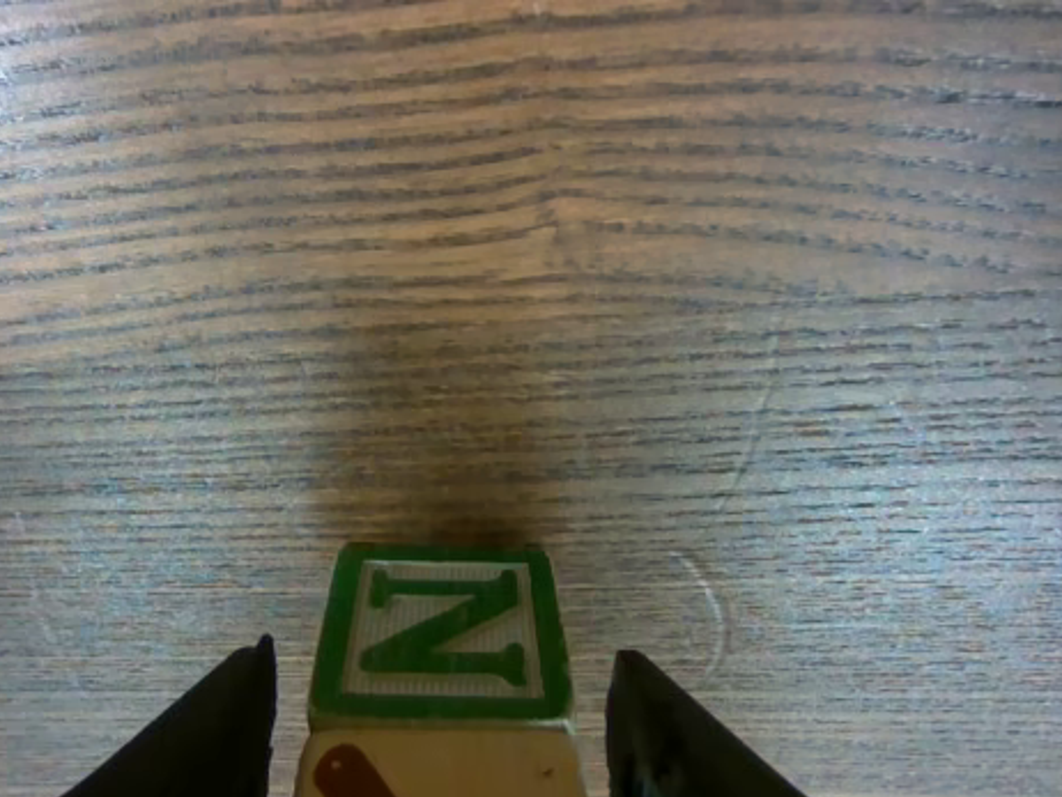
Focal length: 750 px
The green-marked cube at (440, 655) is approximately 28 mm in width.
